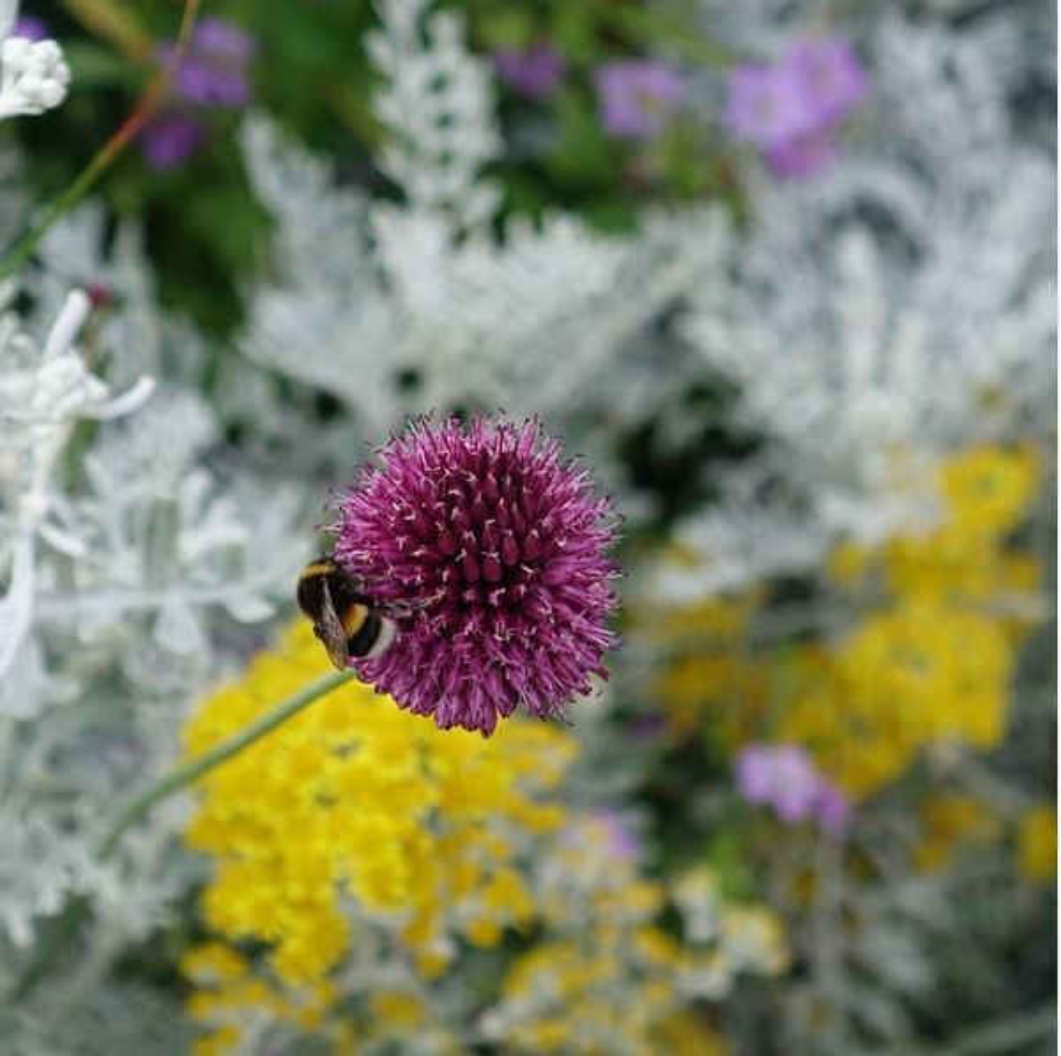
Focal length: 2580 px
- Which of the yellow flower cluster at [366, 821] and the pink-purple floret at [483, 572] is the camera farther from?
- The yellow flower cluster, it's more distant.
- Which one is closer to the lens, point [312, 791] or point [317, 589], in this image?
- Point [317, 589] is nearer.
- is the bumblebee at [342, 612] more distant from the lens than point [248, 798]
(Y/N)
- N
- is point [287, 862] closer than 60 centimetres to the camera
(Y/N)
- Y
